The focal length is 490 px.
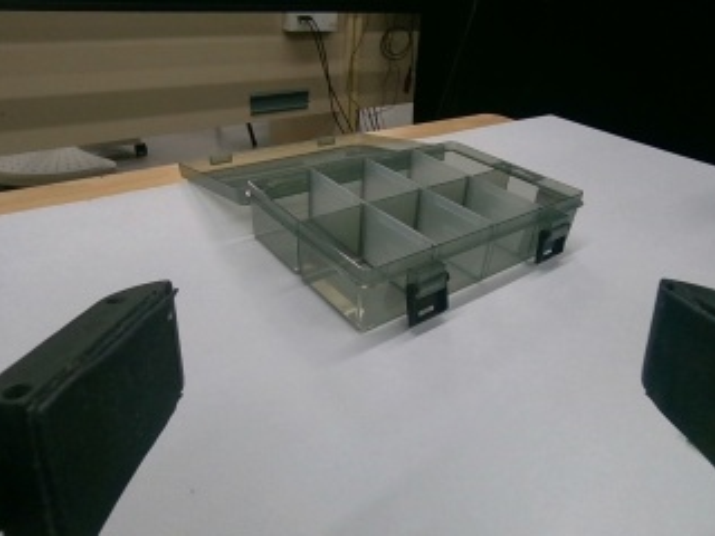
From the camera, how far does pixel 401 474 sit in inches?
7.40

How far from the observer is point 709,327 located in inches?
2.91

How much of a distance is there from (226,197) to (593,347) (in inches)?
10.31

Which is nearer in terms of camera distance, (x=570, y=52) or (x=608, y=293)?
(x=608, y=293)

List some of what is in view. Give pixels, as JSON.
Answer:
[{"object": "box", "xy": [412, 228]}]

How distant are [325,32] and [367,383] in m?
1.523

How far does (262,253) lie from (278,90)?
52.65 inches

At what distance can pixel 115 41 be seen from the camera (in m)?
1.211

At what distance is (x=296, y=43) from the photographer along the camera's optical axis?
1490mm

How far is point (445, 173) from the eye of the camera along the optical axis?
368 mm

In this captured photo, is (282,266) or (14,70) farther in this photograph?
(14,70)

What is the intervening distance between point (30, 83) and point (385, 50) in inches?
42.16

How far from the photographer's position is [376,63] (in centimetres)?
168.2

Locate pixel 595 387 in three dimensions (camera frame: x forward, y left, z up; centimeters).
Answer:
(23.7, -11.7, -5.9)

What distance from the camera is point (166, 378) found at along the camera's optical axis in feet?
0.264

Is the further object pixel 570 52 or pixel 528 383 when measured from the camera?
pixel 570 52

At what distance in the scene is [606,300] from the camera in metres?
0.303

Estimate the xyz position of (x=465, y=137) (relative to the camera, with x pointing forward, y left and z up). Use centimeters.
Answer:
(57.2, -12.8, 15.5)
